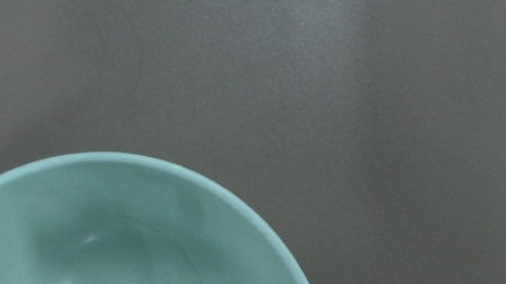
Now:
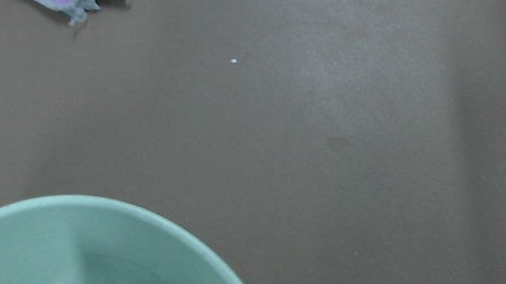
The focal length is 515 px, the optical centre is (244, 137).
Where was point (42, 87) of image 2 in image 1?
out of view
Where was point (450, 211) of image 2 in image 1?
out of view
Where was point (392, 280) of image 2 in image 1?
[249, 49]
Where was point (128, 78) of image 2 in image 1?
out of view
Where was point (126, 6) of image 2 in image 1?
out of view
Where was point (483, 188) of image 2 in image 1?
out of view
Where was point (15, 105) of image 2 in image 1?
out of view
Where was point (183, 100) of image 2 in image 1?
out of view
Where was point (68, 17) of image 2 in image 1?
out of view
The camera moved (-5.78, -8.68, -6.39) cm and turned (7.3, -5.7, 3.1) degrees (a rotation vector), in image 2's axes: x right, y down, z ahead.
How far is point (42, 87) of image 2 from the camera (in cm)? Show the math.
Same point in image 1: out of view, so can't triangulate
Depth by eye ~ 32.9 cm
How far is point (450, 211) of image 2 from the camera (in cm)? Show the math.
Same point in image 1: out of view, so can't triangulate
Depth by eye ~ 28.4 cm
